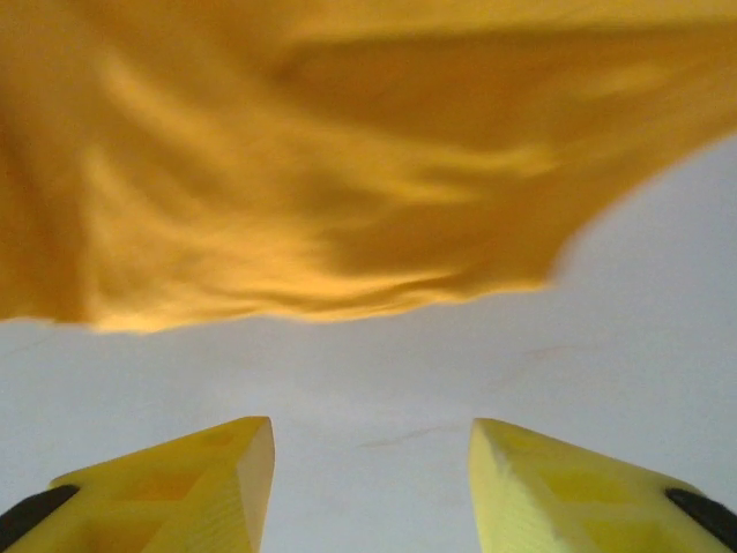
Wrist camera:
(1) how far the cloth at (322, 173) from point (46, 425)
Solution: Roughly 180 millimetres.
(2) how far point (21, 206) from point (131, 319)
Solution: Roughly 59 millimetres.
(3) how far point (156, 426) from point (528, 50)
Solution: Roughly 209 millimetres.
(4) how far point (88, 148) from point (689, 256)
Solution: Roughly 219 millimetres.
